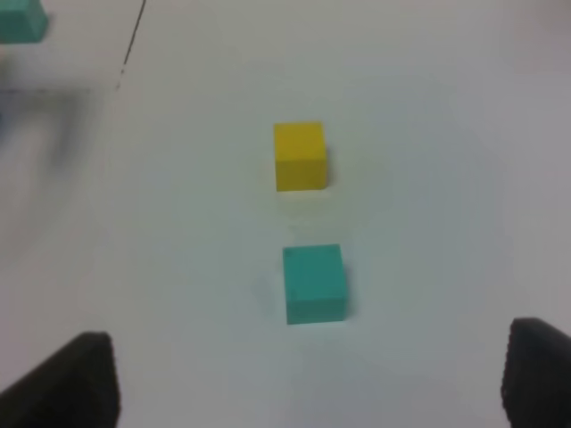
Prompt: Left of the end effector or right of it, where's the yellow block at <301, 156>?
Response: right

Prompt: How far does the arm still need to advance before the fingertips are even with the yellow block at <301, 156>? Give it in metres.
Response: 0.294 metres

